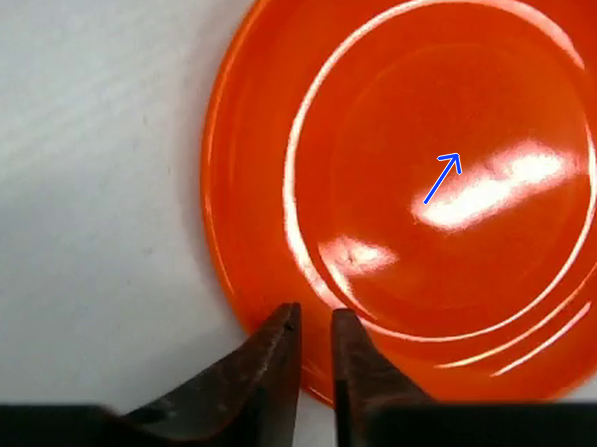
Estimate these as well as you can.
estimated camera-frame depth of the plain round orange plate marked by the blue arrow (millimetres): 173
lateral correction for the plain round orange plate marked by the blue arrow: right
